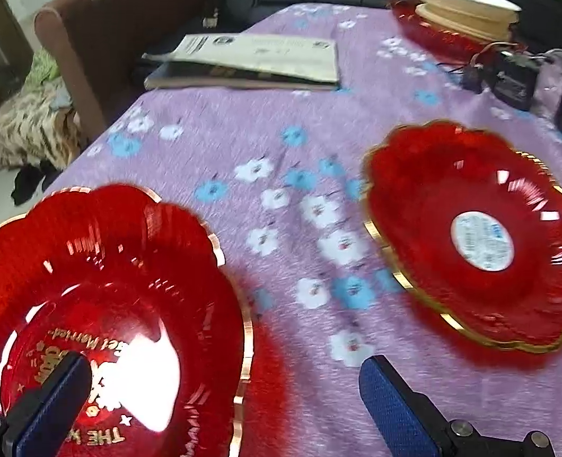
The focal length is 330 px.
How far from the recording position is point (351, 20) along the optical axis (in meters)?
0.436

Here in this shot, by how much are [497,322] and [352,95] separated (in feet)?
0.724

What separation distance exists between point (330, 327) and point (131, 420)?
0.335ft

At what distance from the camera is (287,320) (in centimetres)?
14.8

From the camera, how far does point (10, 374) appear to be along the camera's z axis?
5.06 inches

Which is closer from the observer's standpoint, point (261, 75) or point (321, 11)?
point (261, 75)

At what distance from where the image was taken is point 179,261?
14.6 centimetres

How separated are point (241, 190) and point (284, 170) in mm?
32

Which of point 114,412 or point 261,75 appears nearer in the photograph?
point 114,412

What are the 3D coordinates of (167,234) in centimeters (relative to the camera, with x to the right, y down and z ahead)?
(-5.2, 0.2, 14.6)

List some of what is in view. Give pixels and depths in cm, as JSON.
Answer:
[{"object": "white label", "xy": [478, 236], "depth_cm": 17.2}, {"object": "red plate", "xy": [430, 32], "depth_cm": 31.4}, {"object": "book", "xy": [250, 61], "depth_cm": 31.2}]

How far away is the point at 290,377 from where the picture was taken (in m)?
0.131

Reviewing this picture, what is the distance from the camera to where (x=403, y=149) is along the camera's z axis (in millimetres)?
193

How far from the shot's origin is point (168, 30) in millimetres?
1163

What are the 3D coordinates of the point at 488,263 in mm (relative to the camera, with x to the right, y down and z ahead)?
(121, 15, 160)

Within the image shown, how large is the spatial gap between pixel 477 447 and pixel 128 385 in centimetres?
14.4

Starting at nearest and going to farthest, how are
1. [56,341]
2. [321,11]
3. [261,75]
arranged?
[56,341]
[261,75]
[321,11]

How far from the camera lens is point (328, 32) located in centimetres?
39.7
